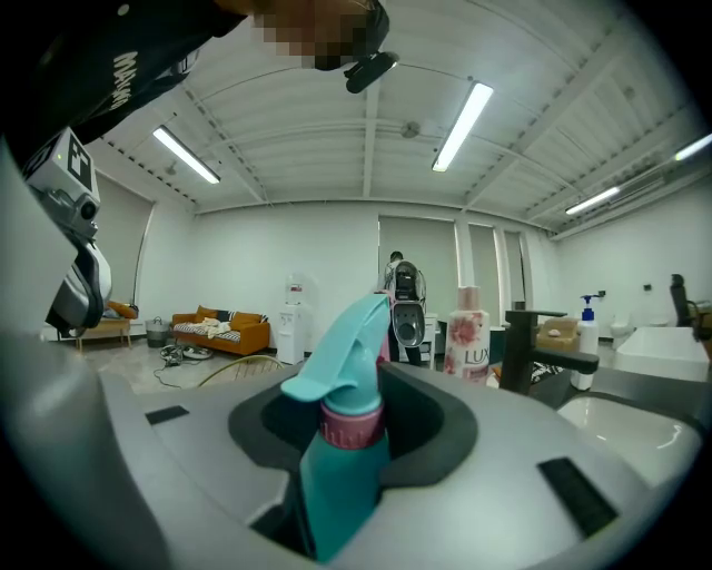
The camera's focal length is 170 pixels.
true distance pixel (416,177) to pixel (461,281): 6 feet
pixel (243,310) depth: 9 feet
pixel (306,168) compared to pixel (461,281), nearer: Pixel (306,168)
pixel (416,177) distance from viewpoint: 8 feet
pixel (237,155) z-depth: 5 feet
camera depth of pixel (237,166): 6 feet
distance camera to pixel (398,198): 9 feet
true distance pixel (237,166) to pixel (306,168): 3 feet
